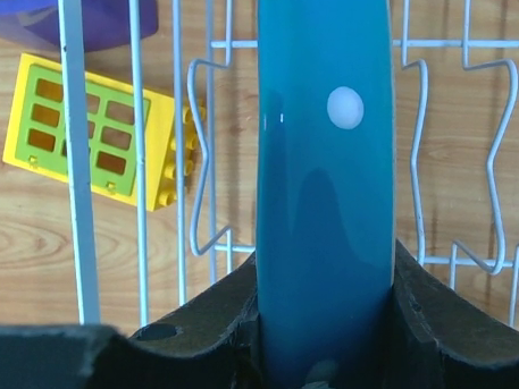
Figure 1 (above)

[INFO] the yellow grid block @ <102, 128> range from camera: 28.1 cm
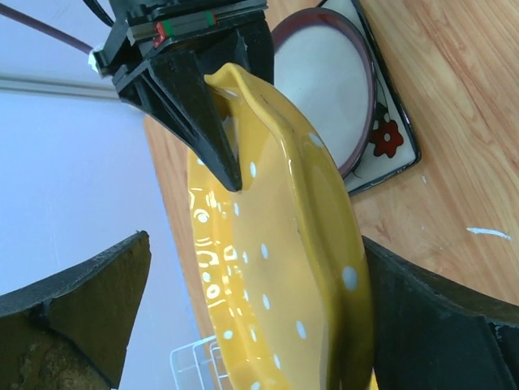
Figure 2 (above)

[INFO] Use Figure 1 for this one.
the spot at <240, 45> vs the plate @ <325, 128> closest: the plate @ <325, 128>
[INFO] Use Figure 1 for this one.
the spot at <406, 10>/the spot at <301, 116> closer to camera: the spot at <301, 116>
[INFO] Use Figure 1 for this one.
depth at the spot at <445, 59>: 25.0 cm
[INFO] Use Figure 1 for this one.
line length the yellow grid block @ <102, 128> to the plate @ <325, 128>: 21.9 cm
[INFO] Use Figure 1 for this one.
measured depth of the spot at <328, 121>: 8.5 cm
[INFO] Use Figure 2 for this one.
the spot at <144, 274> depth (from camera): 13.8 cm
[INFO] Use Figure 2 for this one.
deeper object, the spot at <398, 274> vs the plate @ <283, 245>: the plate @ <283, 245>
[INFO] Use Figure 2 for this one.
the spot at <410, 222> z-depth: 35.1 cm
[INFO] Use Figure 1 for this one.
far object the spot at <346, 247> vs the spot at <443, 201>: the spot at <443, 201>
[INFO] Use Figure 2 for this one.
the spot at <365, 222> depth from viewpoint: 39.3 cm
